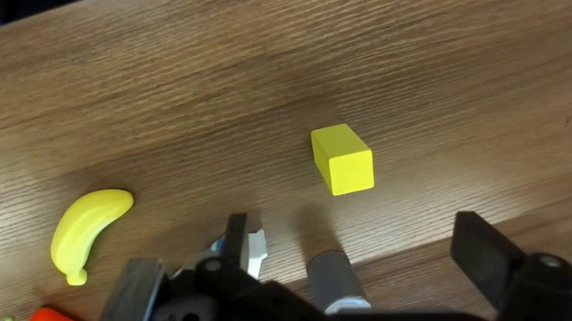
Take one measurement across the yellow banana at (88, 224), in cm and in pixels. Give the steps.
Physical size ≈ 7.9 cm
Endpoints: (60, 271), (110, 189)
Apparent size = √((110 - 60)² + (271 - 189)²) = 96 px
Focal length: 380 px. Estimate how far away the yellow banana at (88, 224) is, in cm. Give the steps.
Depth = focal length · physical size / apparent size = 380 · 7.9 / 96 = 31.3 cm
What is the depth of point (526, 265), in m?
0.12
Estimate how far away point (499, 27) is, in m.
0.28
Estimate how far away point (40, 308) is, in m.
0.33
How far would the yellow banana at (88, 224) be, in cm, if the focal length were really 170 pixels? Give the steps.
Depth = focal length · physical size / apparent size = 170 · 7.9 / 96 = 14.0 cm
